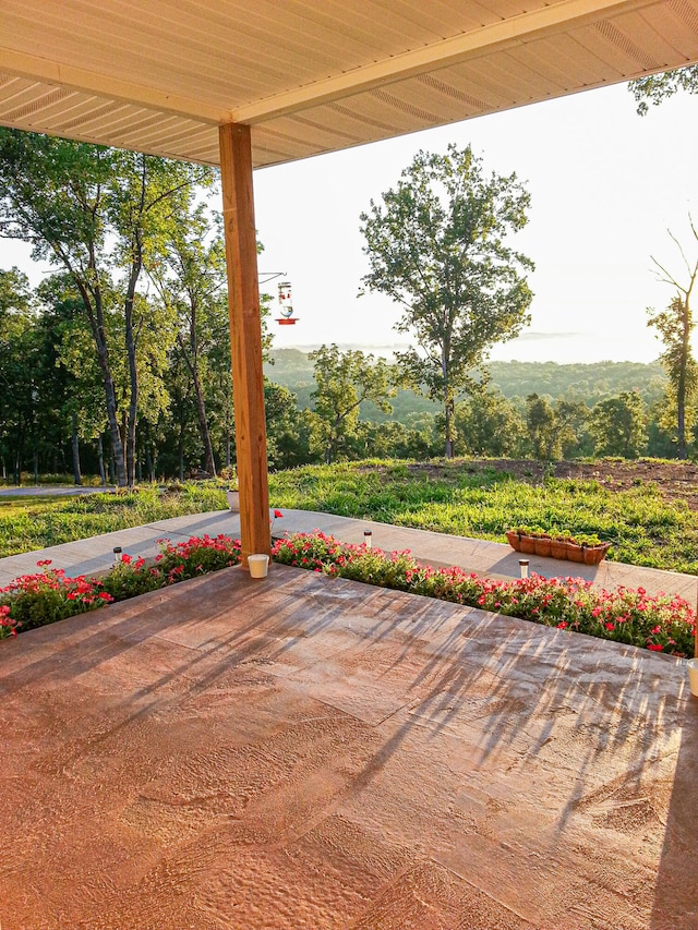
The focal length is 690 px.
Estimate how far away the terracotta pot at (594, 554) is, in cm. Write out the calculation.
Opposite edges: (582, 550), (608, 550)
Real size ≈ 19.8 cm
Size in the image = 608 - 582 = 26 px
Depth = focal length × real size / size in the image = 690 × 19.8 / 26 = 525.5 cm
